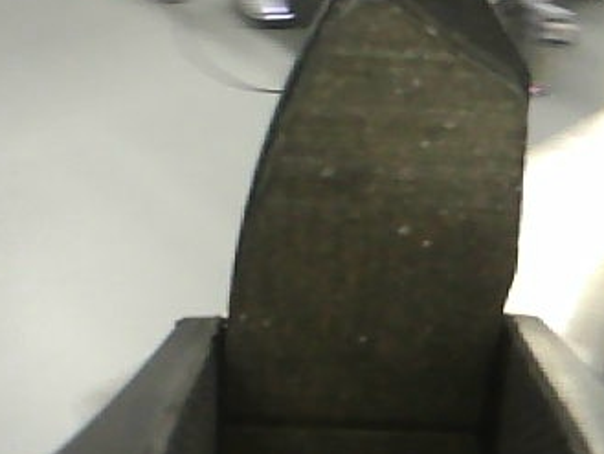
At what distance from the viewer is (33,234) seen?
6.102 feet

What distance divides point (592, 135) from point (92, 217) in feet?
4.620

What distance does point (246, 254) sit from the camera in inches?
4.47

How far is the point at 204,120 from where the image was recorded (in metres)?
2.194

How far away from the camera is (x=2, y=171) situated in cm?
204.5

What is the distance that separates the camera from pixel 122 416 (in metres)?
0.093

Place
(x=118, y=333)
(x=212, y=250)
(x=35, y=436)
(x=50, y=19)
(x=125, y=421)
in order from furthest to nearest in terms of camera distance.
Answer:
(x=50, y=19), (x=212, y=250), (x=118, y=333), (x=35, y=436), (x=125, y=421)

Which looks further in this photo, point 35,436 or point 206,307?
point 206,307

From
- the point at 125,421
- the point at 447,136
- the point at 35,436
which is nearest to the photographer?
the point at 125,421

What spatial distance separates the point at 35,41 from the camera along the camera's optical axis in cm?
254.7

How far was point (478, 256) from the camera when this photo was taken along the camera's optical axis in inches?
4.47

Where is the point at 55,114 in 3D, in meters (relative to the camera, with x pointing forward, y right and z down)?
(2.232, -0.594, -0.274)

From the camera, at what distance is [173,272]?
1758 millimetres

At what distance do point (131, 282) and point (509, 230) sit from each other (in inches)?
65.47

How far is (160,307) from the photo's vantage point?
1682 millimetres

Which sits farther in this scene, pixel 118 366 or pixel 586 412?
pixel 118 366

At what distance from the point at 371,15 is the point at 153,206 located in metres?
1.841

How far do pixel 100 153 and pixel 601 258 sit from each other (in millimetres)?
1676

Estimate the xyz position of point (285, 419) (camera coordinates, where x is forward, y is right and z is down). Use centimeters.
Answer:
(11.7, -0.2, 2.4)

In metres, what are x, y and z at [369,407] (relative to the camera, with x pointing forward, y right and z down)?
(0.117, 0.009, 0.023)

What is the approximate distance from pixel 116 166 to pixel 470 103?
78.09 inches

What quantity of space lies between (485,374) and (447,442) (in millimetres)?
10

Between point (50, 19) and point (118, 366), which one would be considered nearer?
point (118, 366)
